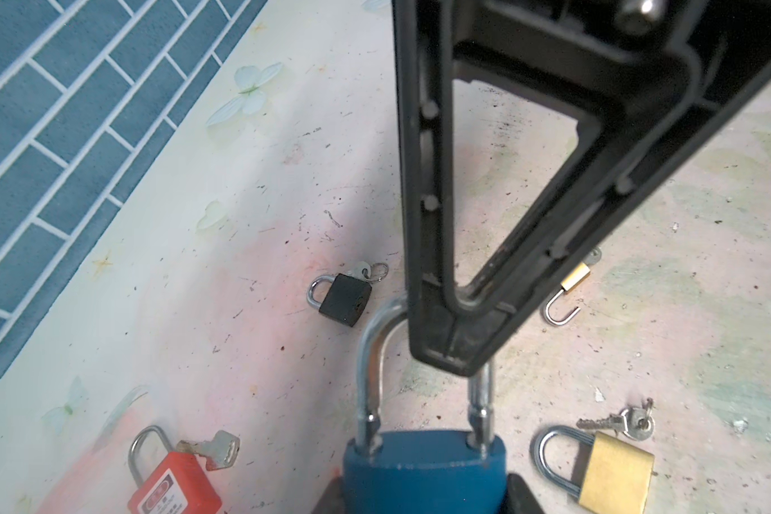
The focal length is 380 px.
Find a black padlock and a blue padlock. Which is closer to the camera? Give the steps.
Black padlock: at (342, 306), depth ≈ 27.4 cm
Blue padlock: at (424, 482), depth ≈ 8.1 cm
Comparison: 8.1 < 27.4
Closer: blue padlock
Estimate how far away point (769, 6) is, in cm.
5.4
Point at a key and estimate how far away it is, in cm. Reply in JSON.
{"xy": [219, 449], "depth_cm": 26.2}
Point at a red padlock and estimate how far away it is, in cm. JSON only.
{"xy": [173, 505], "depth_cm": 23.3}
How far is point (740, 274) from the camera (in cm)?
21.5
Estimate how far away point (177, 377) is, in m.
0.30
